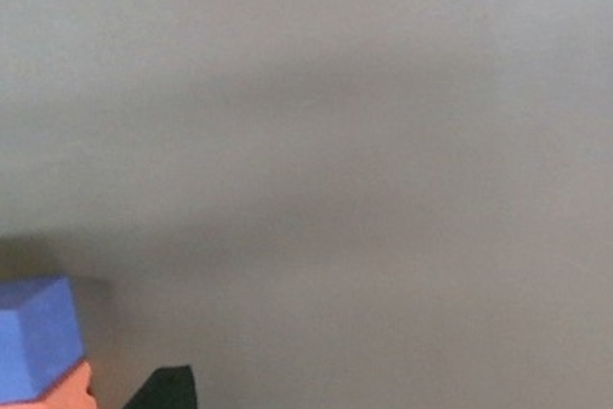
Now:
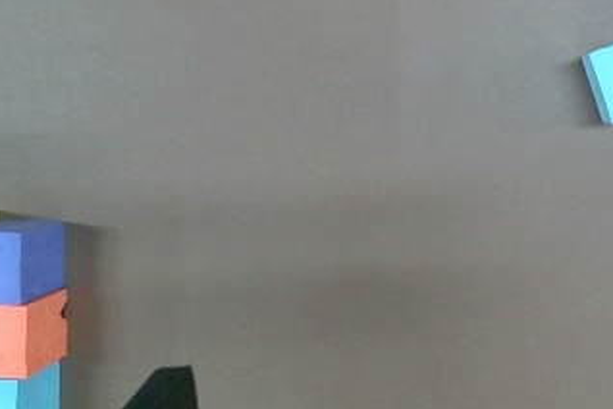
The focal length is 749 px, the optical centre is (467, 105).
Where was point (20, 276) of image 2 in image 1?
[26, 362]
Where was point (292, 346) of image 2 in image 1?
[382, 399]
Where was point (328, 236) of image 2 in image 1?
[416, 265]
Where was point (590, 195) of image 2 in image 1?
out of view
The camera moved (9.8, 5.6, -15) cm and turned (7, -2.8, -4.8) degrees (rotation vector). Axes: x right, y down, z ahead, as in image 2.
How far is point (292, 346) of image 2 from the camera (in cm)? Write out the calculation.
Match in image 1: (382, 399)
Lens distortion: small
Without the rotation = (382, 399) rotated by (-7, 2.8, 4.8) degrees = (386, 501)
Shift in y = 501 - 346 = 155 px
Pixels from centre = 501 - 105 = 396 px
Depth = (focal length * move down - pixels from centre * move ahead) / shift = (749 * 5.6 - 396 * (-15)) / 155 = (4194.4 - (-5940)) / 155 = 10134.4 / 155 = 65.4 cm
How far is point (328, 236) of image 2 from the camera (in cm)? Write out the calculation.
Match in image 1: (416, 265)
Lens distortion: small
Without the rotation = (416, 265) rotated by (-7, 2.8, 4.8) degrees = (434, 360)
Shift in y = 360 - 236 = 124 px
Pixels from centre = 360 - 105 = 255 px
Depth = (focal length * move down - pixels from centre * move ahead) / shift = (749 * 5.6 - 255 * (-15)) / 124 = (4194.4 - (-3825)) / 124 = 8019.4 / 124 = 64.7 cm
